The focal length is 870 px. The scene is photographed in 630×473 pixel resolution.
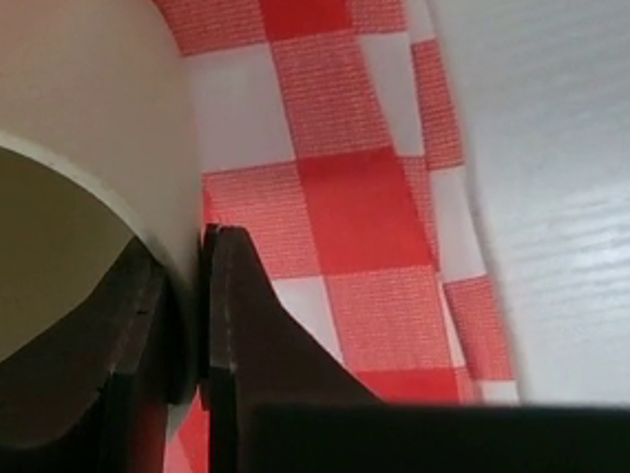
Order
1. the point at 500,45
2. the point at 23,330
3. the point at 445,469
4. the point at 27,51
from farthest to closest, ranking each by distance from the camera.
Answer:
the point at 500,45, the point at 23,330, the point at 27,51, the point at 445,469

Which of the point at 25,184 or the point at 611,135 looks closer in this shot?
the point at 25,184

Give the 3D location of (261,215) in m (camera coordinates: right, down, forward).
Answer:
(-0.014, -0.006, 0.230)

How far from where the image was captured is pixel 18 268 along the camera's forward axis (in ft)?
0.595

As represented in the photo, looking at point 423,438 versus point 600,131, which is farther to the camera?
point 600,131

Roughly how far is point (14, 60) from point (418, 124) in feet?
0.376

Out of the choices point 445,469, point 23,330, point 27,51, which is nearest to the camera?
point 445,469

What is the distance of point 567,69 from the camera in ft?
0.696

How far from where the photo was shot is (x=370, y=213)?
228mm

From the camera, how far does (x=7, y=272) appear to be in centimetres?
18.0

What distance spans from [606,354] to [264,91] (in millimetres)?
117

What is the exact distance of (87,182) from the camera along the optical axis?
0.367ft

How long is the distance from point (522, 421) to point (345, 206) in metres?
0.193

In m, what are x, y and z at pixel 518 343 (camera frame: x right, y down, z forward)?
(0.054, 0.028, 0.246)

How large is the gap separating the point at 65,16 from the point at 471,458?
140 millimetres

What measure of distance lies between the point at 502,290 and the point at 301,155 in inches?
2.58

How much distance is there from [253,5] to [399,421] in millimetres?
182

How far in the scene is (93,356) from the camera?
8.9 centimetres

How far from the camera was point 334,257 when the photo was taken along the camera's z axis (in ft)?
0.769

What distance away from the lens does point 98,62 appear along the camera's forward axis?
0.469ft

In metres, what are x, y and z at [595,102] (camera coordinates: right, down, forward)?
(0.068, -0.033, 0.216)

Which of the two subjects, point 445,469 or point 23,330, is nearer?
point 445,469

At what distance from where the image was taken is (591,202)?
0.745 feet
